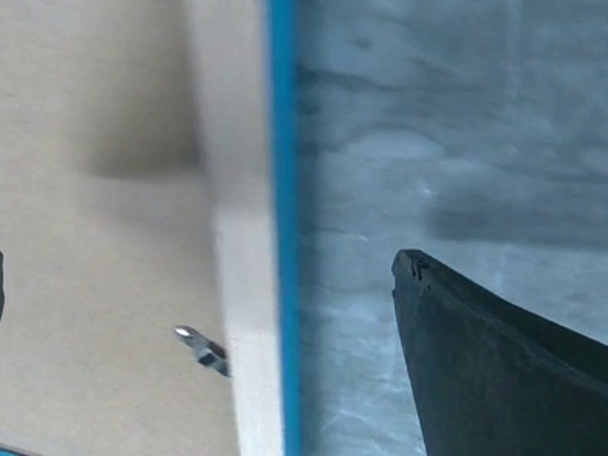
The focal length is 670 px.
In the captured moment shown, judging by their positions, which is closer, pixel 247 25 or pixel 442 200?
pixel 247 25

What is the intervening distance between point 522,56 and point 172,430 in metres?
0.191

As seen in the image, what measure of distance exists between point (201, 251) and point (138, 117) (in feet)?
0.145

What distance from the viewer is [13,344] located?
0.244 metres

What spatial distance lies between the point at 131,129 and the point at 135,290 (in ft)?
0.204

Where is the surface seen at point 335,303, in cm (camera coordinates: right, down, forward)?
(0.8, 2.0, 18.7)

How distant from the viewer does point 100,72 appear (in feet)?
0.496

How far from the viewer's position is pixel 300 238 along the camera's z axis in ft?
0.568

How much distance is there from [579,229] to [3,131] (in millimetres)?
144

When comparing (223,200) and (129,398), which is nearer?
(223,200)

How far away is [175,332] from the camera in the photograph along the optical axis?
213mm

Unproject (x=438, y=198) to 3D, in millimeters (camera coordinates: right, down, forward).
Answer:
(30, -7, 155)

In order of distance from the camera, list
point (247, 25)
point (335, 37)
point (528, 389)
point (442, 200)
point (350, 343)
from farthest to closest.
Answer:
point (350, 343), point (442, 200), point (335, 37), point (247, 25), point (528, 389)

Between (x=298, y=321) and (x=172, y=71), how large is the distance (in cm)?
8.4

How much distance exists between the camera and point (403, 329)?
0.147 m

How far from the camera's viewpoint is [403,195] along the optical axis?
15.7 cm

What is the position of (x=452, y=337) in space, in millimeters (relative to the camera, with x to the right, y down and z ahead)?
(24, 18, 116)

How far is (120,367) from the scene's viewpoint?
0.773ft

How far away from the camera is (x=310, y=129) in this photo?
0.150 m

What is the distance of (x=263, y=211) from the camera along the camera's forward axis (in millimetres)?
143

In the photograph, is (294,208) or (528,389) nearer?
(528,389)

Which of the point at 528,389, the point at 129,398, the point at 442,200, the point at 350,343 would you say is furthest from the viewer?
the point at 129,398
